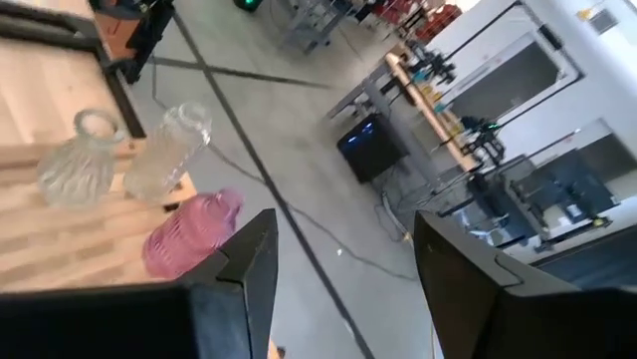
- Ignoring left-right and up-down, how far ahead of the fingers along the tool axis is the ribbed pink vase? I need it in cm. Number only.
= 17.8
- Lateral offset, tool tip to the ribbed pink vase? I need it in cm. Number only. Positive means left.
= 12.4
